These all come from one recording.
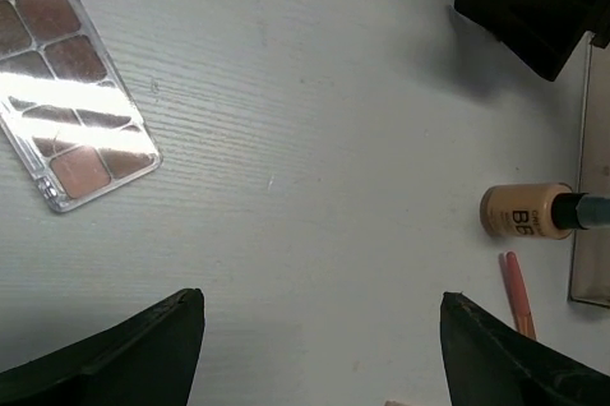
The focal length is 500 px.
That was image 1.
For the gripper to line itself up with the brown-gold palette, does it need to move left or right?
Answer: left
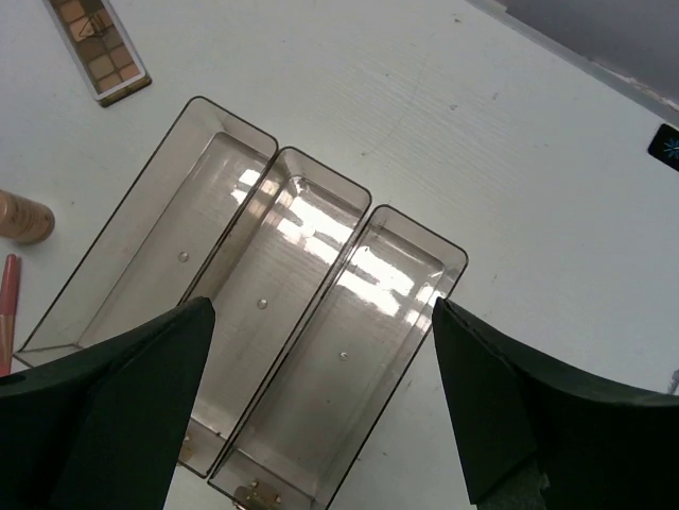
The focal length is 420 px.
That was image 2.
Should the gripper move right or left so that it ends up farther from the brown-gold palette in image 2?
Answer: right
